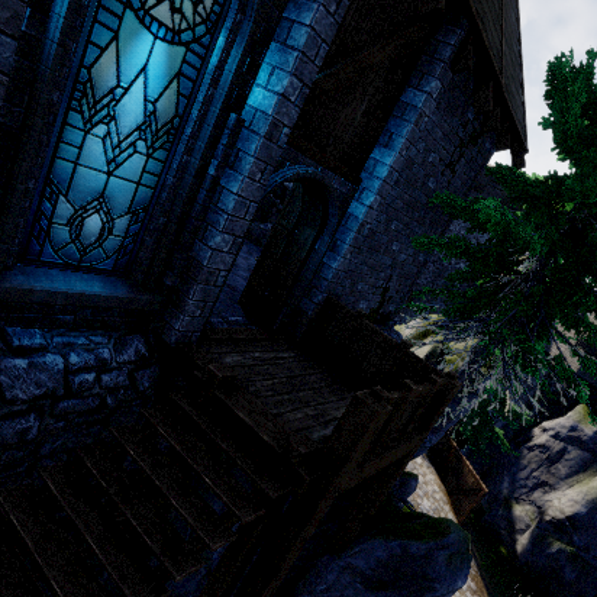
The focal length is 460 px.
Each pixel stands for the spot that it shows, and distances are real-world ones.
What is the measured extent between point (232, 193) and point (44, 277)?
90.5 inches

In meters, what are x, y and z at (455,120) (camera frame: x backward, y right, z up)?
(-9.78, 3.20, 3.53)

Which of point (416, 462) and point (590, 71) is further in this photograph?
point (416, 462)

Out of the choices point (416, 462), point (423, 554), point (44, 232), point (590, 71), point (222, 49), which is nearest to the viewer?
point (44, 232)

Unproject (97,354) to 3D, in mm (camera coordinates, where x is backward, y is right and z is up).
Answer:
(-5659, -2423, -702)

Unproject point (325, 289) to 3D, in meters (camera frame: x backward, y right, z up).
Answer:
(-8.54, 0.50, 0.13)

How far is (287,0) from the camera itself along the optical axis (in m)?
5.56

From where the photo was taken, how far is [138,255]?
581cm

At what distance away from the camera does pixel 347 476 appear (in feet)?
16.5

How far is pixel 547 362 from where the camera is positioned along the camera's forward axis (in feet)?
25.5

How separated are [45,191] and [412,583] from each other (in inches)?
334

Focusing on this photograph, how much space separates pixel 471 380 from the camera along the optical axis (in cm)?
1390

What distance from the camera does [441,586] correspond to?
8192 mm

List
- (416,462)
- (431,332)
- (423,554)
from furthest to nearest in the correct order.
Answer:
(416,462), (431,332), (423,554)

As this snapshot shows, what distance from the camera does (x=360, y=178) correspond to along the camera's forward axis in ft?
26.8

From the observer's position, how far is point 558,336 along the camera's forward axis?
10218 millimetres

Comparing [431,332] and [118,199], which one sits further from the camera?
[431,332]

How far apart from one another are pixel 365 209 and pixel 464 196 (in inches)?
202

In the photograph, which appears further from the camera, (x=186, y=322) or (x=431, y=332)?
(x=431, y=332)

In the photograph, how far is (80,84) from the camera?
4.50m

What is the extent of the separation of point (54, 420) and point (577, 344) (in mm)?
27504

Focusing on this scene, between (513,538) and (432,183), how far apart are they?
19.2 meters

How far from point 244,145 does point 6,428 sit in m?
4.06
